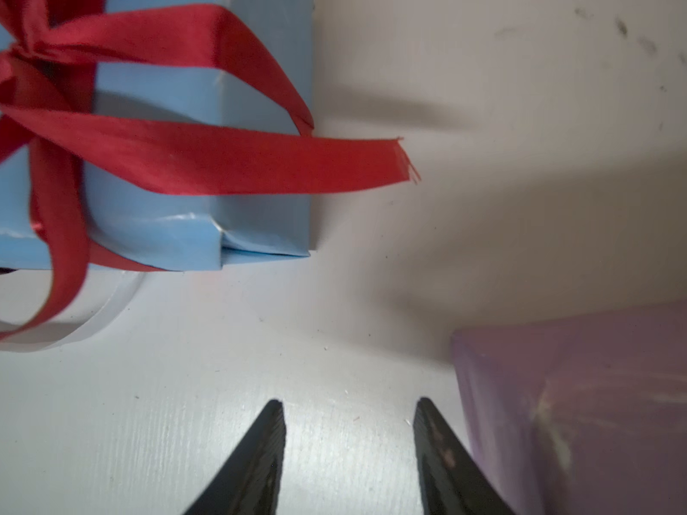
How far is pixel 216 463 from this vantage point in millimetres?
164

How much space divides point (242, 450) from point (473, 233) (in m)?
0.130

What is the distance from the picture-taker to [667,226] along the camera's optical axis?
131mm

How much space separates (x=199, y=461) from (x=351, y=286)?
0.127 meters

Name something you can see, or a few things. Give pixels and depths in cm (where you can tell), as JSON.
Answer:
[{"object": "red ribbon", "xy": [217, 159], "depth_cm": 8.3}, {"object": "light blue box", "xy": [170, 225], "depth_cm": 8.8}, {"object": "lilac box", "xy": [618, 402]}]

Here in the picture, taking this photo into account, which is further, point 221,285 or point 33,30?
point 221,285

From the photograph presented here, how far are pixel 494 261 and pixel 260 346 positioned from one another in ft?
0.430

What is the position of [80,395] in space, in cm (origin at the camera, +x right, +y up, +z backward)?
(-16.4, -8.1, -18.2)

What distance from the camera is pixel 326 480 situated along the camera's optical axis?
0.152 m

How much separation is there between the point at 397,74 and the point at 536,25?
0.241 ft

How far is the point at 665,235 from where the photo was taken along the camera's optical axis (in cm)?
13.1

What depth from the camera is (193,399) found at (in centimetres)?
16.8

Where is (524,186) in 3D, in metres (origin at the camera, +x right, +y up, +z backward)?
(0.091, 0.033, -0.143)

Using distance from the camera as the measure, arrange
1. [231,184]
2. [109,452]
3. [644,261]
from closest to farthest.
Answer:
1. [231,184]
2. [644,261]
3. [109,452]

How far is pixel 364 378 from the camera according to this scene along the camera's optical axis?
15.1cm

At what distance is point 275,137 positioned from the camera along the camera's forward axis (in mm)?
89

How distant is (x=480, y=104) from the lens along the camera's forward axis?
0.150m

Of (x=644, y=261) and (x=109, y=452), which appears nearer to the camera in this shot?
(x=644, y=261)
